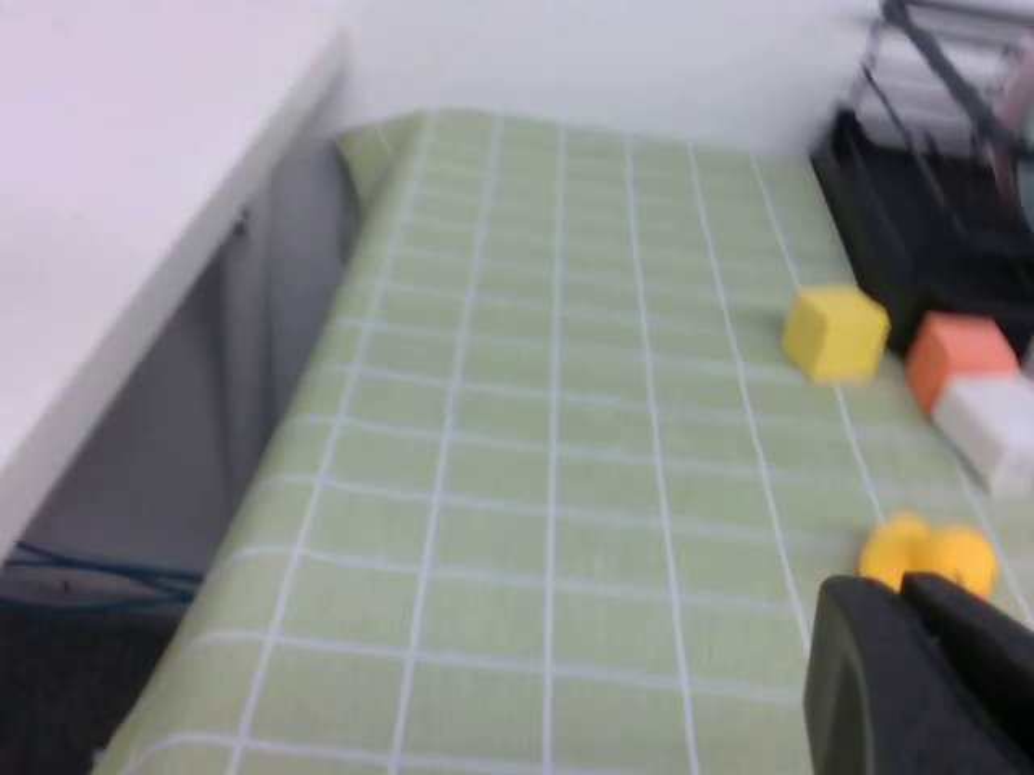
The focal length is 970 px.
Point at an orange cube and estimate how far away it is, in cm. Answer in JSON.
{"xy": [954, 346], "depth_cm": 48.5}
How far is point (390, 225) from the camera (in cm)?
59.0
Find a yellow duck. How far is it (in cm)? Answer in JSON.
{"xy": [954, 552], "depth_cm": 35.9}
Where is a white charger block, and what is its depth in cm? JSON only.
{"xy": [986, 410], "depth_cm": 45.7}
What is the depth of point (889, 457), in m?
0.463
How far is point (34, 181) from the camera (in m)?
0.502
